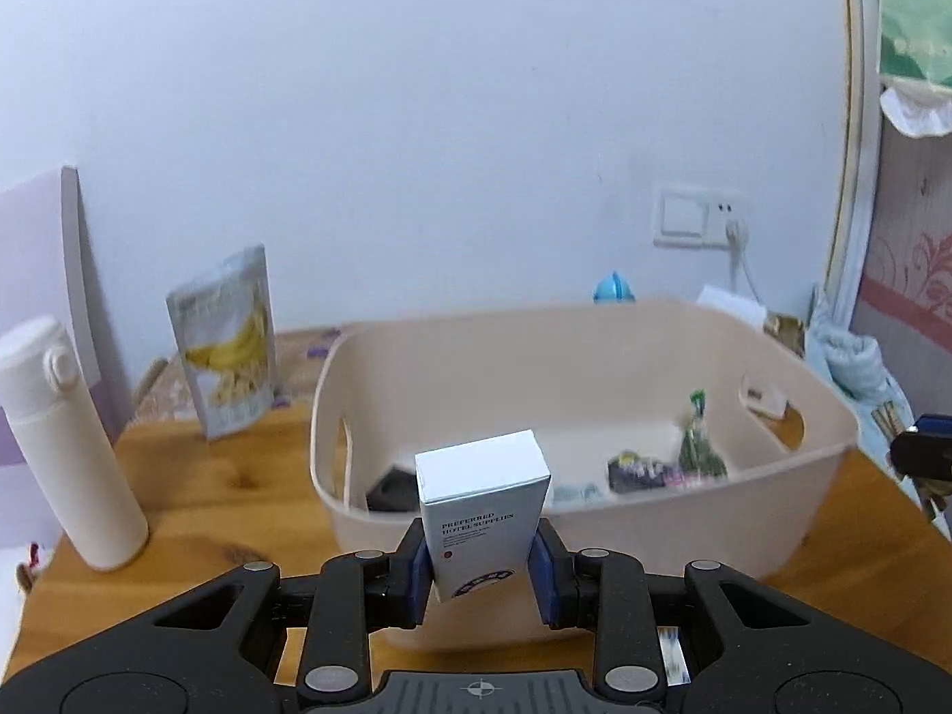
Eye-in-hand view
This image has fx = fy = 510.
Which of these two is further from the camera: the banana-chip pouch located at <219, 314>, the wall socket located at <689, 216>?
wall socket
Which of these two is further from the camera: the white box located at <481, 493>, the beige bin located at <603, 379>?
beige bin
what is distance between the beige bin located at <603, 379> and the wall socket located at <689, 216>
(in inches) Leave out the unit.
16.9
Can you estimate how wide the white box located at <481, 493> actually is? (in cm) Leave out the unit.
2.9
